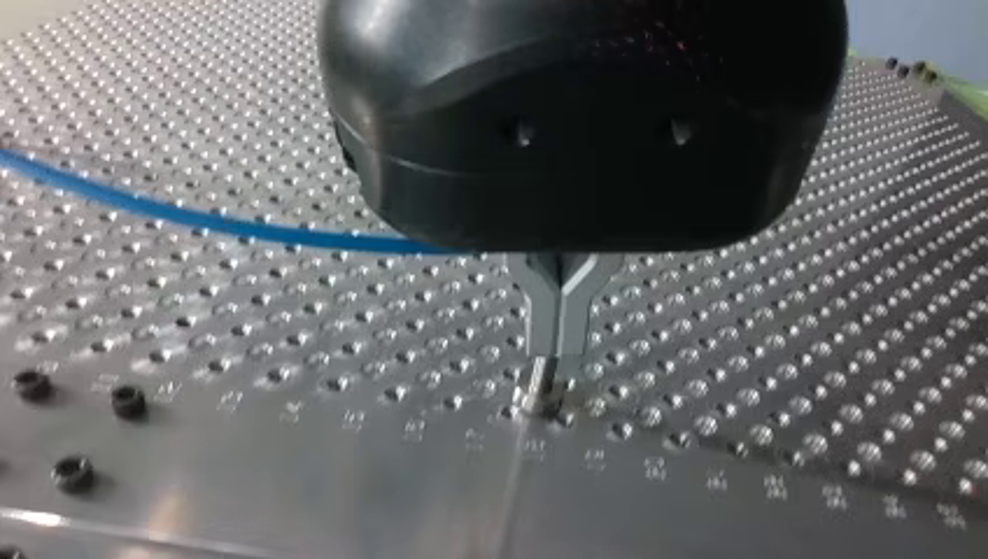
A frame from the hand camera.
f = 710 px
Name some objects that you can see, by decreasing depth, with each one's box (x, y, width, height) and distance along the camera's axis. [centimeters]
1. black screw: [12, 370, 39, 33]; 21.9 cm
2. black screw: [112, 384, 35, 35]; 21.9 cm
3. black screw: [51, 454, 45, 40]; 19.7 cm

